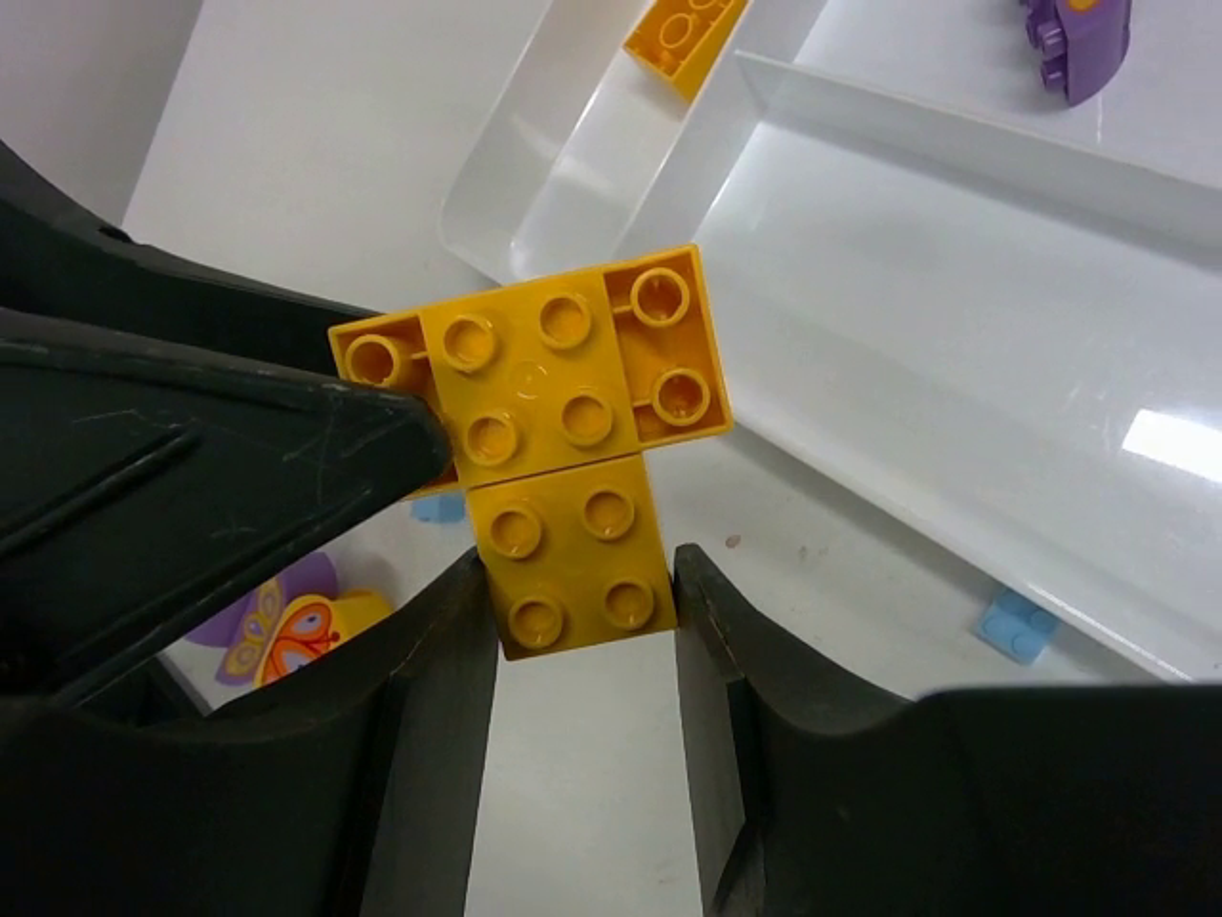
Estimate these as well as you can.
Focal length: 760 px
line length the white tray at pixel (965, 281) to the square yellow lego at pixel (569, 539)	16.4 centimeters
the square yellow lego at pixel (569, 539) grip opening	3.0 centimeters
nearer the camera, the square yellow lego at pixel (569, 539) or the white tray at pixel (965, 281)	the square yellow lego
